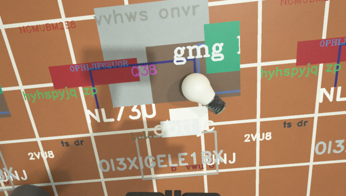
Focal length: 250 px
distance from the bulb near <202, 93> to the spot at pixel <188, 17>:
6.2 cm
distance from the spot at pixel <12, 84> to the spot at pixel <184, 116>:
15.8 cm
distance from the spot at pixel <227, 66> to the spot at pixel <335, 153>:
14.1 cm
